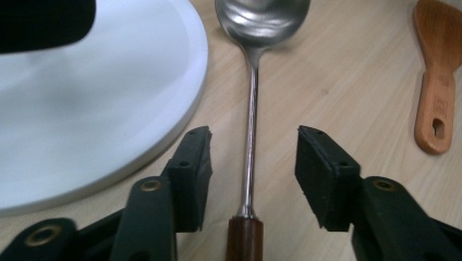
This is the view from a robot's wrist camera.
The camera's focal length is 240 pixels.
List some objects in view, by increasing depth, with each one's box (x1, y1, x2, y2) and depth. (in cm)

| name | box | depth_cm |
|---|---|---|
| black plastic part | [0, 219, 76, 261] | 6.0 |
| black plastic part | [353, 177, 462, 261] | 6.2 |
| black plastic part | [110, 176, 177, 261] | 6.3 |
| black plastic part | [0, 0, 96, 53] | 7.7 |
| black plastic part | [161, 126, 212, 233] | 8.3 |
| black plastic part | [295, 126, 362, 232] | 8.5 |
| white round plate | [0, 0, 208, 215] | 12.3 |
| metal ladle | [215, 0, 311, 261] | 17.3 |
| wooden spatula | [414, 0, 462, 154] | 24.9 |

